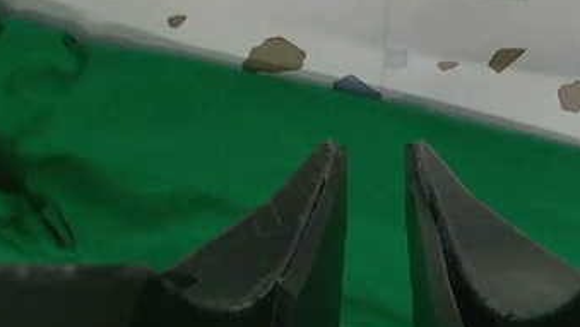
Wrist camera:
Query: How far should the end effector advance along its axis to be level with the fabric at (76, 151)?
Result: Roughly 2.7 cm.
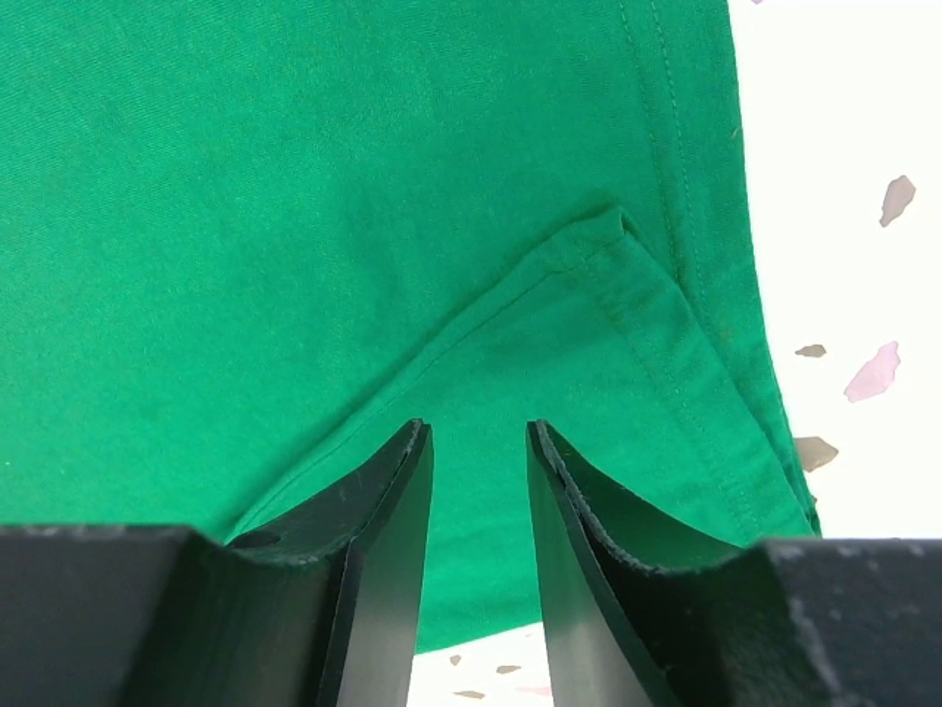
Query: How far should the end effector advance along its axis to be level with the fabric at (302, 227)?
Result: Roughly 4.8 cm.
